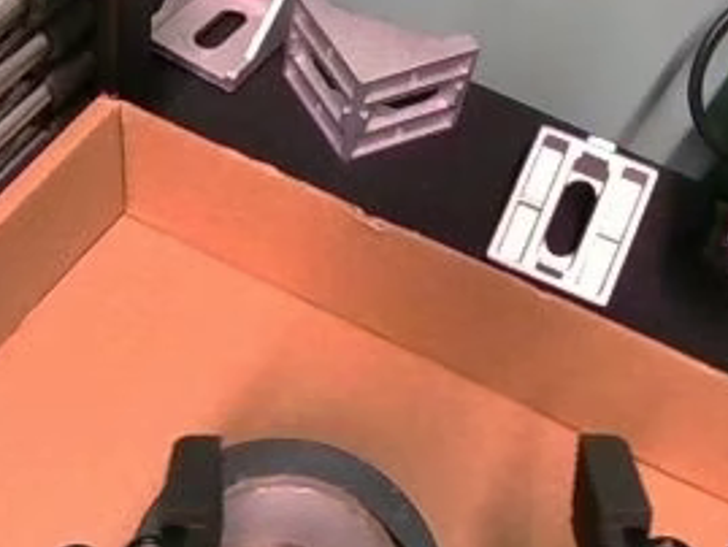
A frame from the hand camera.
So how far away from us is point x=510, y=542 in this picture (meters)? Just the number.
0.242
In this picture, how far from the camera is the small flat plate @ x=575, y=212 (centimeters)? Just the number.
29.1
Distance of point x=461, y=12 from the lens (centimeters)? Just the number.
33.1
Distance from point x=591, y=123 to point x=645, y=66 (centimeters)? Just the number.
3.0
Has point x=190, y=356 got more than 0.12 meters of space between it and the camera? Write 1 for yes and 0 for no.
1
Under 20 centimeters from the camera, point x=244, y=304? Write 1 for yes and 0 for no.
0
